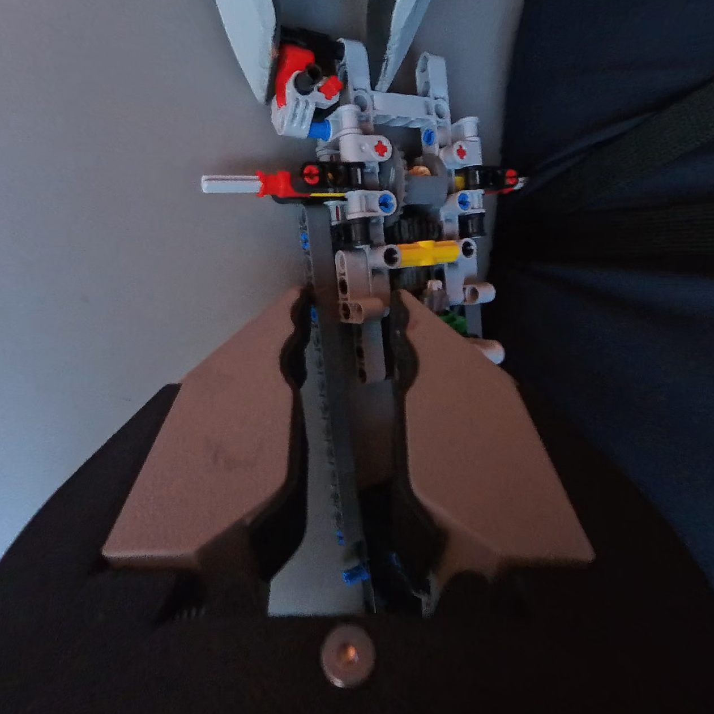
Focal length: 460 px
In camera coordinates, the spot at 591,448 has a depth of 81 mm.
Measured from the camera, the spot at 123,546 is 66 mm away.
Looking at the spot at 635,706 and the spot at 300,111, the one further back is the spot at 300,111.
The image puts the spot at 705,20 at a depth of 135 mm.
